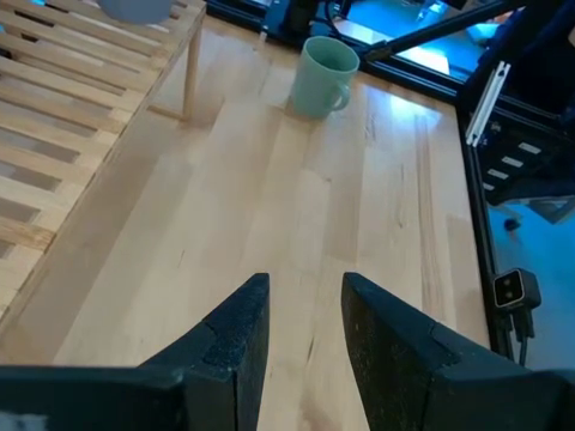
- Compare the depth of point (279, 201) and point (490, 66). Which is farther?
- Of point (279, 201) and point (490, 66), the camera is farther from point (490, 66).
- Do you think point (480, 207) or point (539, 238) is closer to the camera?
- Comparing point (480, 207) with point (539, 238), the nearer to the camera is point (480, 207).
- Am I right that point (278, 317) is closer to the camera than point (389, 411), or not? Yes or no?
- no
- Distance of point (563, 358) from the lens? (in centimeters)
- From the lens, point (563, 358) is about 158.4 cm away.
